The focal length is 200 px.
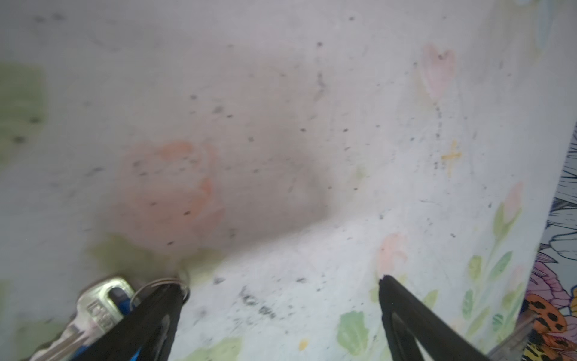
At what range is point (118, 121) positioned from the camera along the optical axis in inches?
2.99

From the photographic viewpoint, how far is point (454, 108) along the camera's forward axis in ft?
0.498

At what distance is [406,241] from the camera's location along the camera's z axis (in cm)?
16.2

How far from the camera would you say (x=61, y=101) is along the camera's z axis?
0.069 metres

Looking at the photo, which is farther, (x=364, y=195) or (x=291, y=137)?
(x=364, y=195)

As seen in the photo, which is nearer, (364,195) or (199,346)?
(199,346)

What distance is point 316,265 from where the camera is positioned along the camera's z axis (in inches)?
5.09

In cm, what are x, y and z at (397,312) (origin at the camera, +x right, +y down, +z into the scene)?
(4.7, 5.2, 8.1)

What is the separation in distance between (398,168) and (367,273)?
0.248ft

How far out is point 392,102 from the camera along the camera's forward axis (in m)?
0.127

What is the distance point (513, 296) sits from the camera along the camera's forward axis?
284mm

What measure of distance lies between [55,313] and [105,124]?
0.241 ft

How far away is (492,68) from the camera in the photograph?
160 mm

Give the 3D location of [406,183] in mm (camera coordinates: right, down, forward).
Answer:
(91, 7, 147)

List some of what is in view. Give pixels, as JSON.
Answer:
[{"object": "blue tag", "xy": [125, 307]}, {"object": "split ring", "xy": [156, 282]}]

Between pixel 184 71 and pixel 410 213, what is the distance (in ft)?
0.560

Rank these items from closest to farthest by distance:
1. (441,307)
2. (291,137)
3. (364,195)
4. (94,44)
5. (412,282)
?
(94,44), (291,137), (364,195), (412,282), (441,307)

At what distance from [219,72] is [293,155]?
1.96 inches
